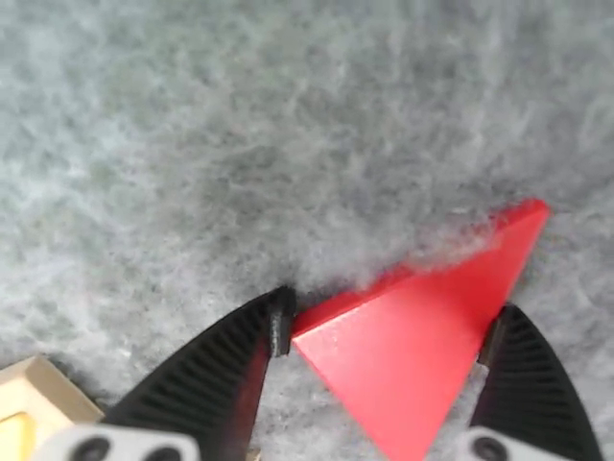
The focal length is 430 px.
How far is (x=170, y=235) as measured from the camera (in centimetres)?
10.3

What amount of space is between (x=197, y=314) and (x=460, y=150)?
76 millimetres

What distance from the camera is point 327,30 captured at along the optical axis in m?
0.08

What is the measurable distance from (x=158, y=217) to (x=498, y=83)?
0.258ft

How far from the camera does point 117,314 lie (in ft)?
0.37

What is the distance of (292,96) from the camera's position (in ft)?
0.29

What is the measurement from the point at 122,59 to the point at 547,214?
9.6 centimetres

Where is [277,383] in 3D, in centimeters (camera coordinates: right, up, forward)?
(-1.1, -4.4, 12.5)

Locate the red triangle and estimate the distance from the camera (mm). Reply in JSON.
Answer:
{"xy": [413, 355], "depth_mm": 107}

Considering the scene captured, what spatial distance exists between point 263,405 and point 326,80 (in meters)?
0.10

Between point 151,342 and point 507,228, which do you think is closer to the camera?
point 507,228

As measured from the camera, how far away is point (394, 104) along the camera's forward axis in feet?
0.29

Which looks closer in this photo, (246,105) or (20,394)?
(246,105)

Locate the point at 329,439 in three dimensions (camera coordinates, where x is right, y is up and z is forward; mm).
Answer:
(4, -65, 136)

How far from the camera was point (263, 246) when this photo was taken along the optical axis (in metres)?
0.10

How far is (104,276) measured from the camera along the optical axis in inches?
4.27

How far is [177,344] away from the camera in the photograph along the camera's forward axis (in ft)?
0.39
